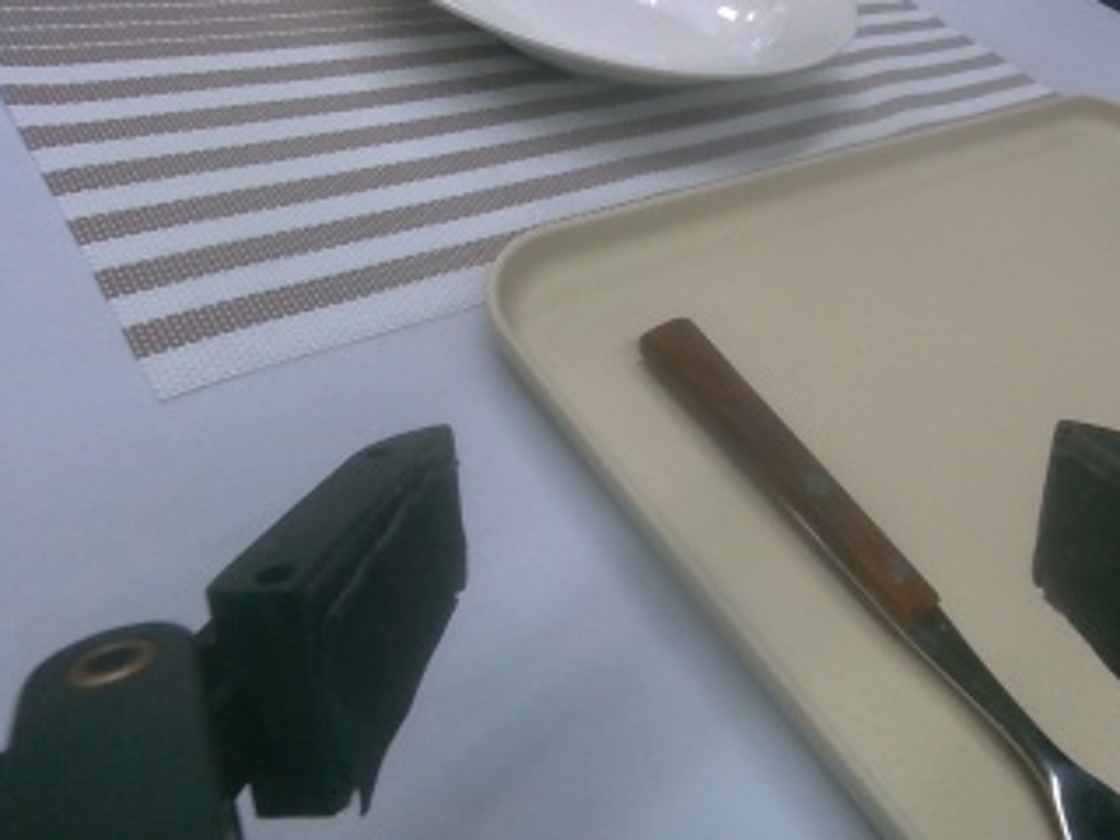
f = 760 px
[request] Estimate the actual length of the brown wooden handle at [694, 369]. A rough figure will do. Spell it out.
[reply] ten centimetres
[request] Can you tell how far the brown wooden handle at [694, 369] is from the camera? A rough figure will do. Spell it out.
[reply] twenty centimetres
